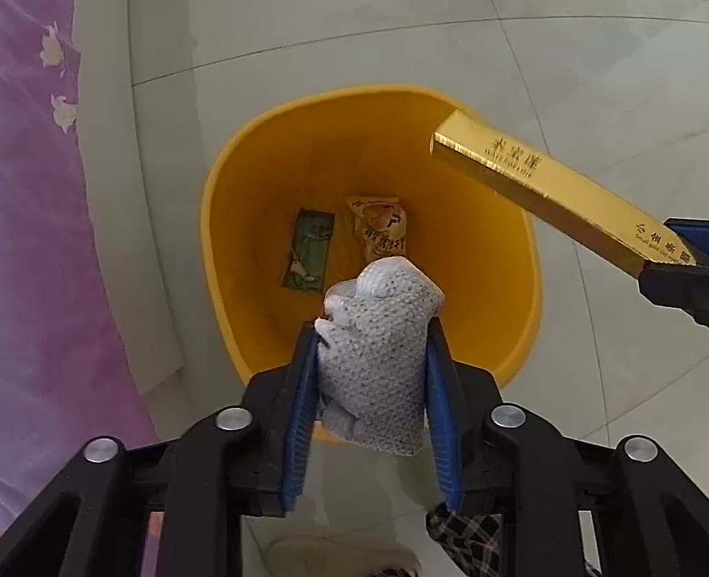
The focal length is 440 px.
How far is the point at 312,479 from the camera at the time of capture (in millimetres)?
642

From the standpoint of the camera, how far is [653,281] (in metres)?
0.128

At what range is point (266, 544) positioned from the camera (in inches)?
24.96

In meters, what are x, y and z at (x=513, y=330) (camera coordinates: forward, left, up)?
(0.295, -0.110, -0.031)

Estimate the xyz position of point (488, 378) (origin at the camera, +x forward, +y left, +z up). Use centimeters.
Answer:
(9.6, -3.0, -2.1)

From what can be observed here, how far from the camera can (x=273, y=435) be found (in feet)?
0.267

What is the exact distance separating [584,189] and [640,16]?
0.978m

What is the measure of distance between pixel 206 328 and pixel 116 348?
14.05 inches

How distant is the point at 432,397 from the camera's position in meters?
0.099

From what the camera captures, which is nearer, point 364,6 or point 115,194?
point 115,194

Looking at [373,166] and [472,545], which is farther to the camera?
[472,545]

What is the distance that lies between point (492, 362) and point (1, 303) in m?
0.300

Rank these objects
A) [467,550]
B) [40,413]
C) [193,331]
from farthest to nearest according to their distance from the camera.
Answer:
[193,331] > [467,550] > [40,413]

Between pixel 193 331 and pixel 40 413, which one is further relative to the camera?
pixel 193 331

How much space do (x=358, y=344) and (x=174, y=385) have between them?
551 mm

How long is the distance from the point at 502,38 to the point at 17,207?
764mm

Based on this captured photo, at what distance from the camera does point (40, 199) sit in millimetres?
211

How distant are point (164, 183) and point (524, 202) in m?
0.581

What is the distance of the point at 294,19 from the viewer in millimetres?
619

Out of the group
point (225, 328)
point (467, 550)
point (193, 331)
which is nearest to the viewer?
point (225, 328)

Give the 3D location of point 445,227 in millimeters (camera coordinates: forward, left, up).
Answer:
(409, -86, 57)

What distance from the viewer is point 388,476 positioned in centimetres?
65.6

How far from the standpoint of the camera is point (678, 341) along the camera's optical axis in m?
0.731
